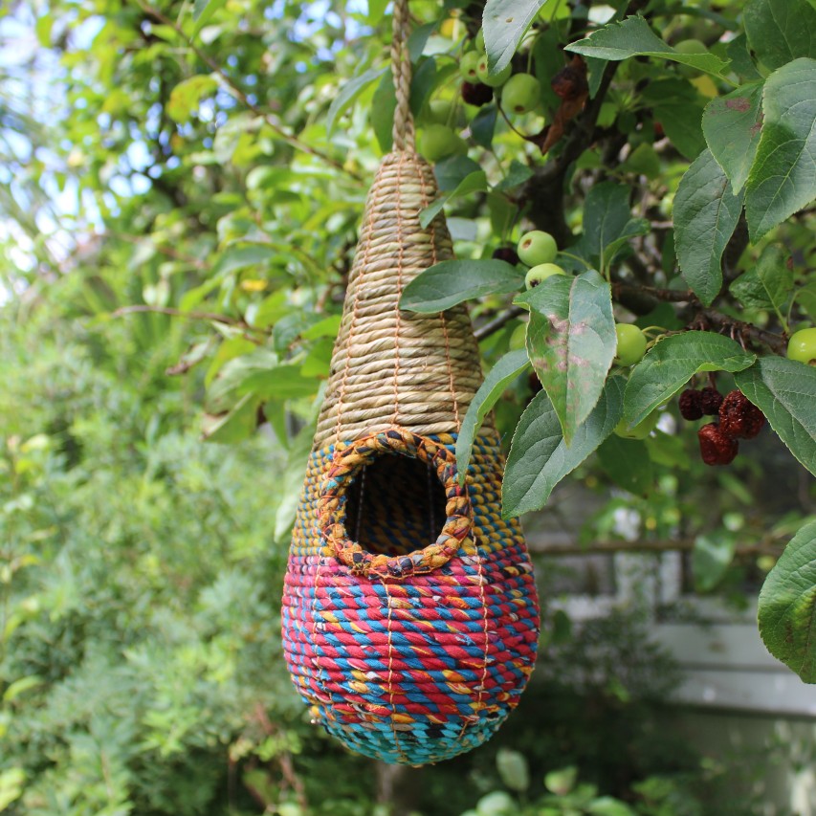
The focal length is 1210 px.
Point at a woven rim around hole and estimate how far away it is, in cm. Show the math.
Position in the image: (342, 483)
Endpoints: (321, 485), (471, 527)
Apparent size = √((471 - 321)² + (527 - 485)²) = 156 px
True size ≈ 6.3 cm
Depth = focal length × true size / apparent size = 1210 × 6.3 / 156 = 48.9 cm
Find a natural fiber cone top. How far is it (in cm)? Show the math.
Position in the image: (392, 336)
Endpoints: (389, 425), (407, 152)
Apparent size = √((407 - 389)² + (425 - 152)²) = 274 px
True size ≈ 11.6 cm
Depth = focal length × true size / apparent size = 1210 × 11.6 / 274 = 51.2 cm
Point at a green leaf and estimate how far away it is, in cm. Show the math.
Position in the image: (571, 342)
Endpoints: (569, 275), (571, 440)
Apparent size = √((571 - 569)² + (440 - 275)²) = 165 px
True size ≈ 5.5 cm
Depth = focal length × true size / apparent size = 1210 × 5.5 / 165 = 40.3 cm
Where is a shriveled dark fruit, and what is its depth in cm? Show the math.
Position in the image: (739, 416)
Endpoints: (725, 395), (755, 435)
Apparent size = √((755 - 725)² + (435 - 395)²) = 50 px
True size ≈ 1.9 cm
Depth = focal length × true size / apparent size = 1210 × 1.9 / 50 = 46.0 cm
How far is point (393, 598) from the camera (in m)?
0.465
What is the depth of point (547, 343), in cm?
40.4
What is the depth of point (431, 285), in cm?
48.3
